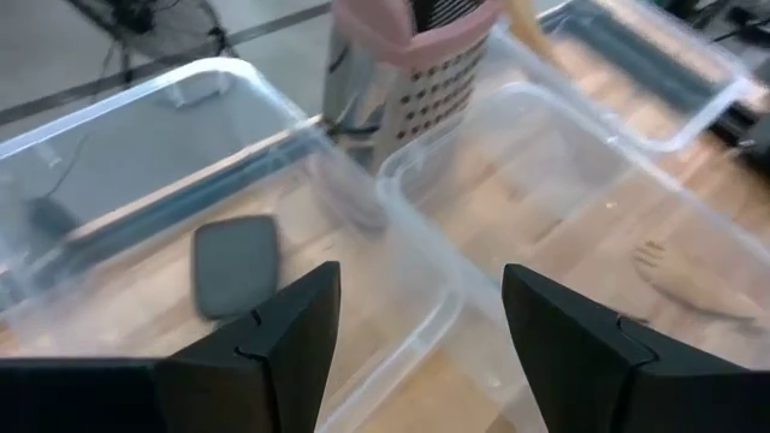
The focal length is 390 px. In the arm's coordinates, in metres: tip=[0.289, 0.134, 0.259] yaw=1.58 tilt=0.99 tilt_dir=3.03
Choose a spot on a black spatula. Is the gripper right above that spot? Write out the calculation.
Black spatula: at (235, 265)
Where the gripper would land: (368, 386)
Gap right in the picture ≈ -0.108 m
Gap up in the picture ≈ 0.121 m
Picture right, in the arm's axes = (cos(yaw), sin(yaw)) = (cos(1.58), sin(1.58)) = (-0.009, 1.000)
Picture up, in the arm's axes = (-sin(yaw), cos(yaw)) = (-1.000, -0.009)
Move = gap right × picture right + gap up × picture up = -0.108 × (-0.009, 1.000) + 0.121 × (-1.000, -0.009) = (-0.120, -0.109) m
New position = tip + move = (0.289, 0.134) + (-0.120, -0.109) = (0.169, 0.025) m
Length of the move = √((-0.120)² + (-0.109)²) = 0.162 m
Lined up (within 0.02 m)? 0.162 ≥ 0.02, so no
